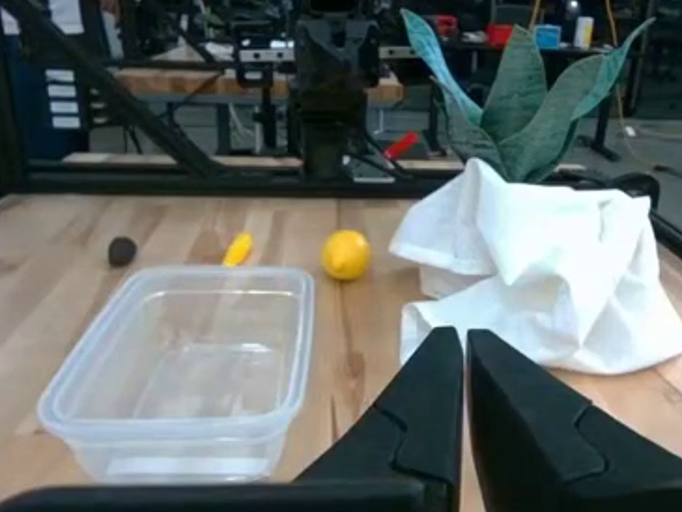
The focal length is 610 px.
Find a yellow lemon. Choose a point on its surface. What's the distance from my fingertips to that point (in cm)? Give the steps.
Where the fingertips would meet: at (479, 354), depth ≈ 10.9 cm
Yellow lemon: at (344, 249), depth ≈ 51.3 cm
Ahead = object depth - fingertip depth = 51.3 - 10.9 = 40.4 cm
Right of the fingertips ≈ -7.4 cm
Down from the fingertips ≈ -2.0 cm
Distance = sqrt(ahead^2 + right^2 + down^2) = sqrt(40.4^2 + (-7.4)^2 + (-2.0)^2) = 41.1 cm
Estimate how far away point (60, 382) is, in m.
0.294
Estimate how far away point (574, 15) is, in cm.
388.4
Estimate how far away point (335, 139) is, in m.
0.716
